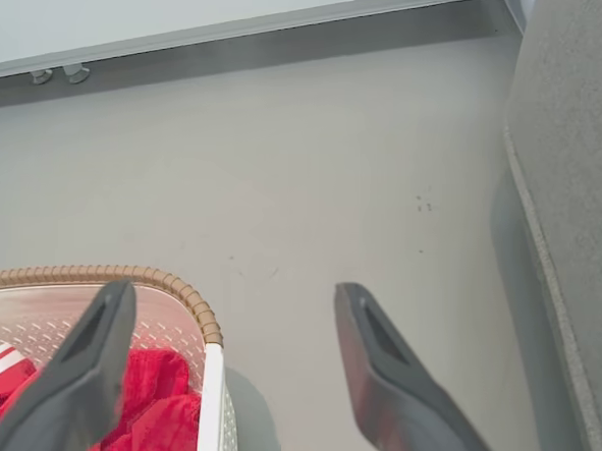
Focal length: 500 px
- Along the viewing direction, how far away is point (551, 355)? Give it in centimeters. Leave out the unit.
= 38.9
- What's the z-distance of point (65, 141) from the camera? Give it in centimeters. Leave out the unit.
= 63.6
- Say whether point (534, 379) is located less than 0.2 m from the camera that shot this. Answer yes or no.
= No.
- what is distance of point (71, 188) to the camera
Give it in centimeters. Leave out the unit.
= 57.6
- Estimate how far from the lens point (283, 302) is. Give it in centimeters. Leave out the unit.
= 44.2
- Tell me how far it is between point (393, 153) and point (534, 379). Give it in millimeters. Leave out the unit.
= 255
